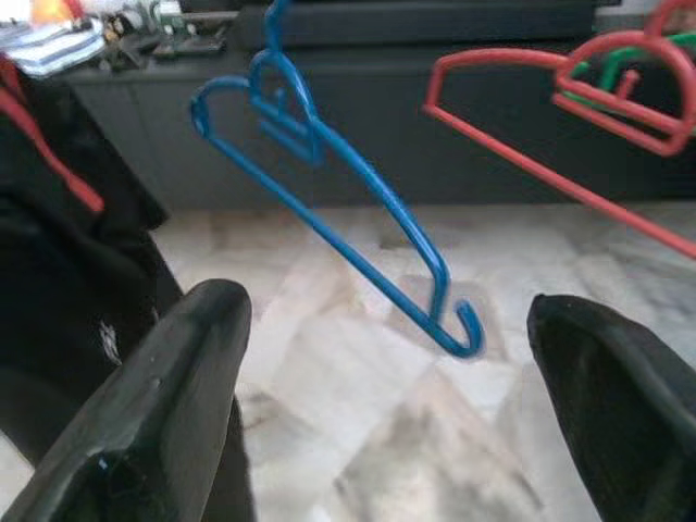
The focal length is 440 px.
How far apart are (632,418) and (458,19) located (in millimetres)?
1059

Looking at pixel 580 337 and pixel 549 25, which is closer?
pixel 580 337

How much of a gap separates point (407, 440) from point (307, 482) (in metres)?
0.207

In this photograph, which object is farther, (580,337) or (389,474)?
(389,474)

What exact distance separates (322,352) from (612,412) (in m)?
1.008

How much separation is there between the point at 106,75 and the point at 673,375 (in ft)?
3.671

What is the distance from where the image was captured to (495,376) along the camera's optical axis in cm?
97.7

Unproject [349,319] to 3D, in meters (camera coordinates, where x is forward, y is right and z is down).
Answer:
(1.132, -0.004, 0.142)

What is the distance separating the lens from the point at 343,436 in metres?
0.896

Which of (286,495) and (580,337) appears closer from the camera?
(580,337)

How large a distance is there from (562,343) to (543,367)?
0.010m

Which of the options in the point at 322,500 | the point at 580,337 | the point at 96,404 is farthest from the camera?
the point at 322,500

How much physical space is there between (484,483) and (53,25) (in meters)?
1.413

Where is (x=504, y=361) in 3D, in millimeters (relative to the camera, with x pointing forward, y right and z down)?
(1005, 345, 222)

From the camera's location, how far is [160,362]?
6.5cm

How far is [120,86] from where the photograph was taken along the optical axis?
3.035 ft

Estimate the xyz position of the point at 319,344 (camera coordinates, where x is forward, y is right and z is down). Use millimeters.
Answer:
(1076, -77, 195)

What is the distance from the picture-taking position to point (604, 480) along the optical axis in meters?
0.073

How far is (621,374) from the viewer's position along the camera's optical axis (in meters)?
0.069

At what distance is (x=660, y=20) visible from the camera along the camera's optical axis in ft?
0.774

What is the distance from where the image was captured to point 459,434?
0.886m

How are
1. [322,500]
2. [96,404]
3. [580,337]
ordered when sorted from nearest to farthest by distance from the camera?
[96,404]
[580,337]
[322,500]

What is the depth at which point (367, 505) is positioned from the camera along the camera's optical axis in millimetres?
799
